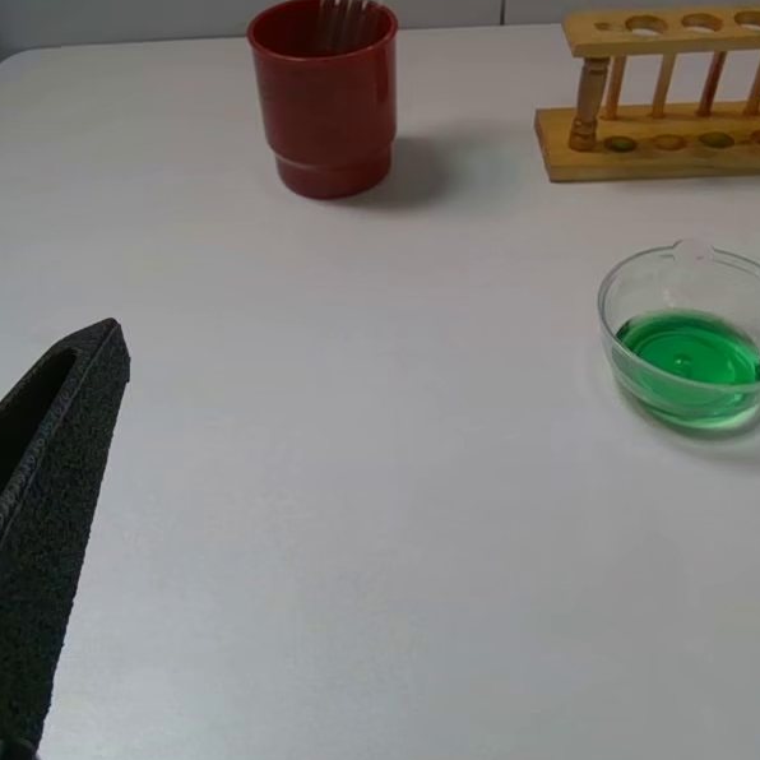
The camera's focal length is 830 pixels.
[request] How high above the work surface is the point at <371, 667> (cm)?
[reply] 0.0
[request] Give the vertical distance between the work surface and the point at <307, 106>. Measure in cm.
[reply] 6.4
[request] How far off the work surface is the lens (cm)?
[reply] 28.6
